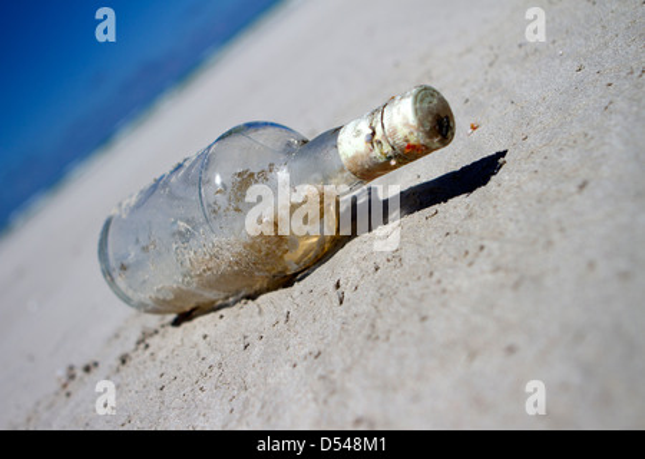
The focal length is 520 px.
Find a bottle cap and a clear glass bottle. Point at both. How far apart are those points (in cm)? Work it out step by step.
Bottle cap: pixel (396, 132), depth: about 23.4 cm
Clear glass bottle: pixel (217, 204), depth: about 28.5 cm
Gap in the image plane: about 9.5 cm
Depth gap = 28.5 - 23.4 = 5.1 cm
Straight-line distance = sqrt(gap in the image plane^2 + depth gap^2) = sqrt(9.5^2 + 5.1^2) = 10.8 cm
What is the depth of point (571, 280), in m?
0.187
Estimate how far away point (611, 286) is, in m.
0.180
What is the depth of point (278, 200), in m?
0.274
